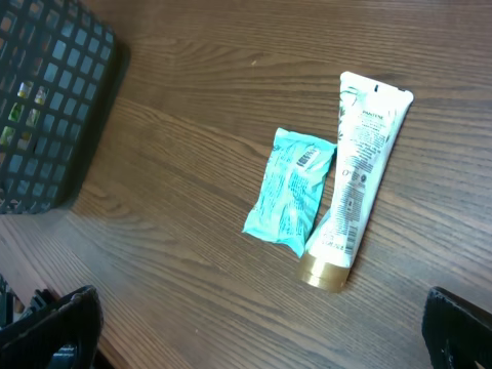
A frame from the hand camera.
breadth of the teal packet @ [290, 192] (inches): 2.6
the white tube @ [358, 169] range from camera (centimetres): 30.8
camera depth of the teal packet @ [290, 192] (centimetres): 35.2
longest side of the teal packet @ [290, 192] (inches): 4.9
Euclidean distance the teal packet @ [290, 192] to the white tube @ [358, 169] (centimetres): 7.6
